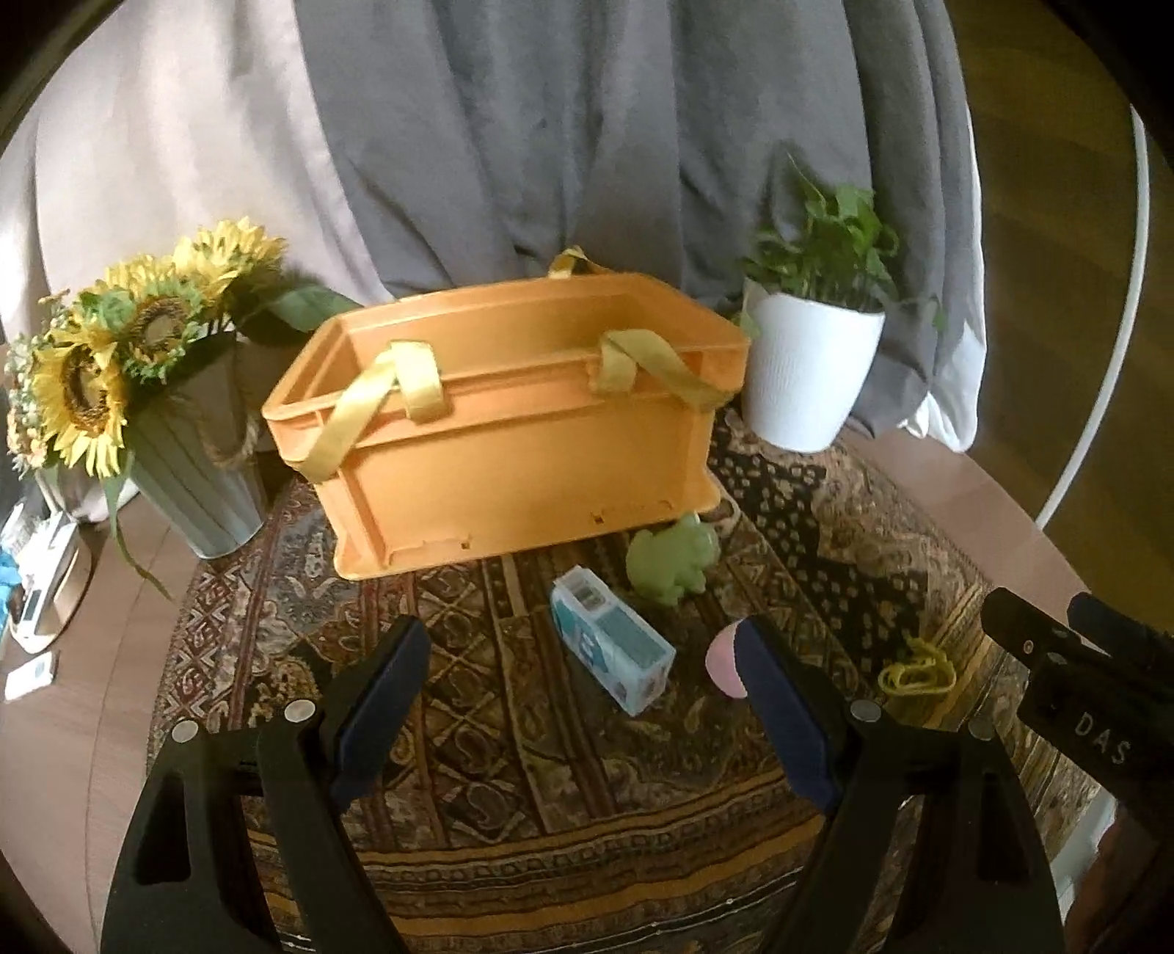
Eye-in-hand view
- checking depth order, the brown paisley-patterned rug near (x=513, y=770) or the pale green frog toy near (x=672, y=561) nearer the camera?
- the brown paisley-patterned rug
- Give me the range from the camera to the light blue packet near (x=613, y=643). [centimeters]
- around 20.2 cm
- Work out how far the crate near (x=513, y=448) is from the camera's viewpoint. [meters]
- around 0.266 m
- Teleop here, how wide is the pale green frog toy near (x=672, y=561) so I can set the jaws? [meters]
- around 0.061 m
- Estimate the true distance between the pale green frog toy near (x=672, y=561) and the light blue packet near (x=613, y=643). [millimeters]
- around 86 mm
